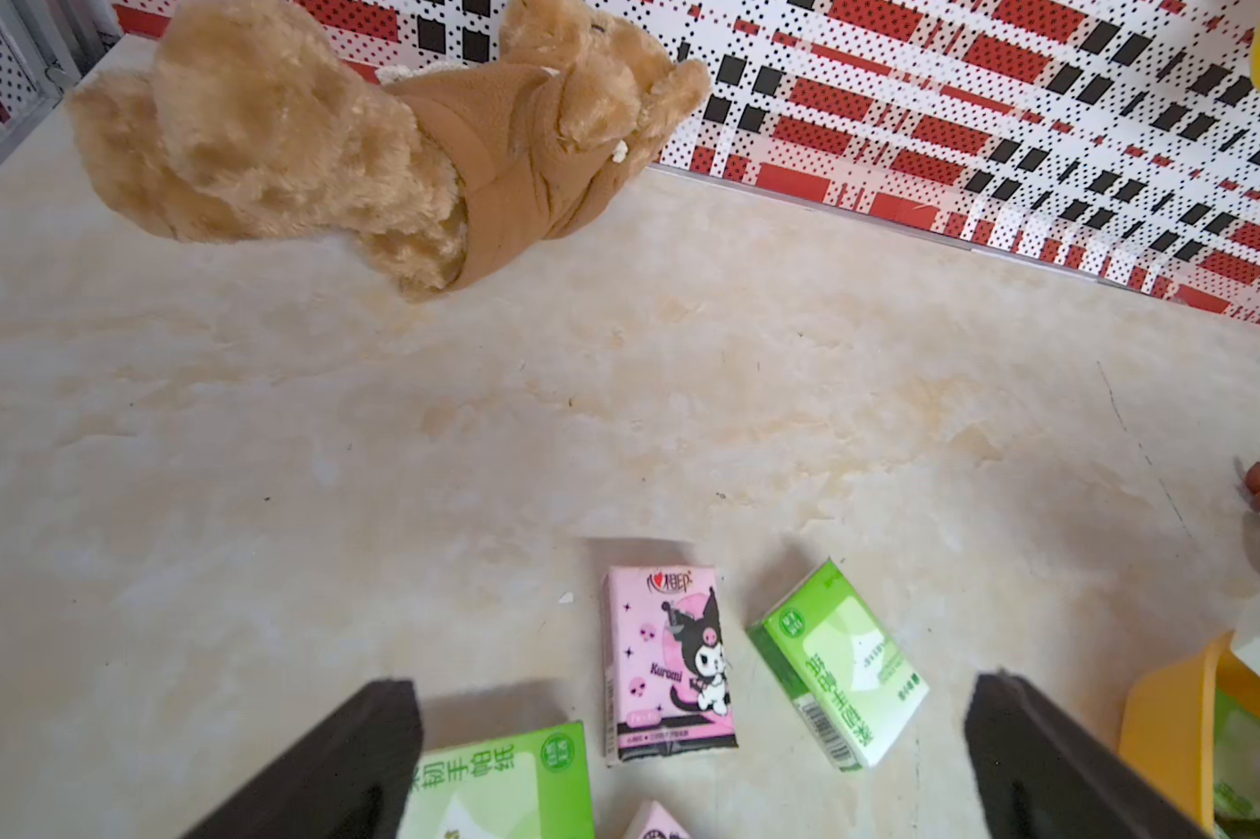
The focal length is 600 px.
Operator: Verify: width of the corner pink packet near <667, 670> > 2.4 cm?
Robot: Yes.
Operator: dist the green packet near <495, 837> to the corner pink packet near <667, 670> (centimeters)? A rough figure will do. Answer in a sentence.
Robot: The corner pink packet near <667, 670> lies at a distance from the green packet near <495, 837> of about 8 cm.
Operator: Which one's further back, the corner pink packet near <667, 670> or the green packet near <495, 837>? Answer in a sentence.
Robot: Between the corner pink packet near <667, 670> and the green packet near <495, 837>, the more distant from the lens is the corner pink packet.
